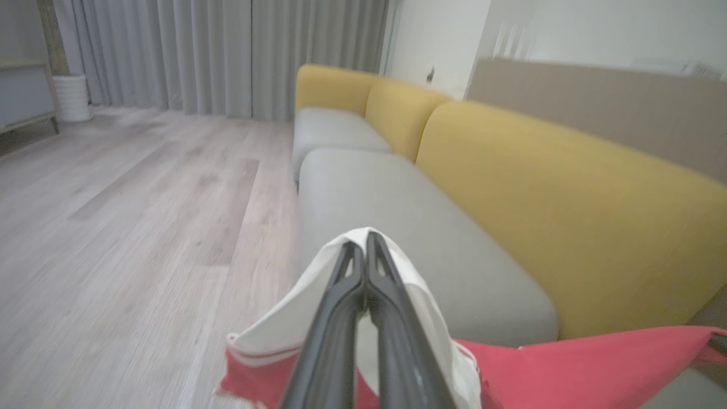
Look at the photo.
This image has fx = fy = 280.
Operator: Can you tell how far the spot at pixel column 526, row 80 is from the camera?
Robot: 48.0 inches
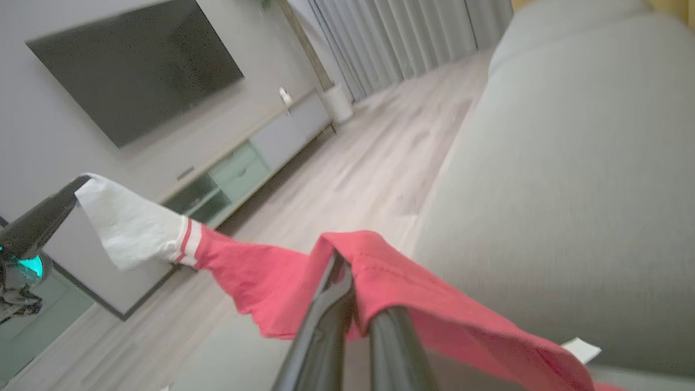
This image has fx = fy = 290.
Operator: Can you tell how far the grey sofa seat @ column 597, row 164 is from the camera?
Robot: 17.7 inches
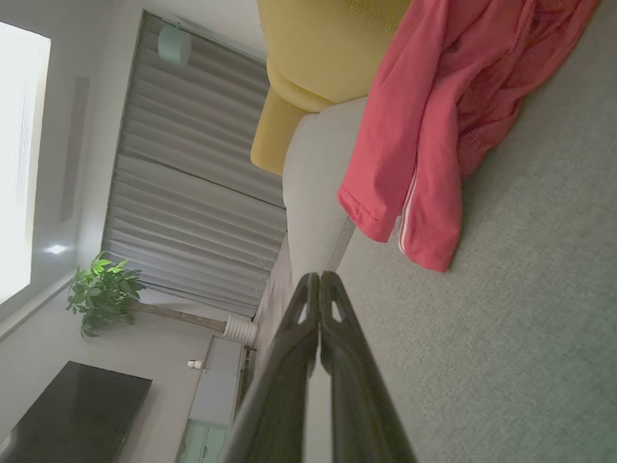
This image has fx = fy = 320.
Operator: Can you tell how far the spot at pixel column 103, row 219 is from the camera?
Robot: 146.9 inches
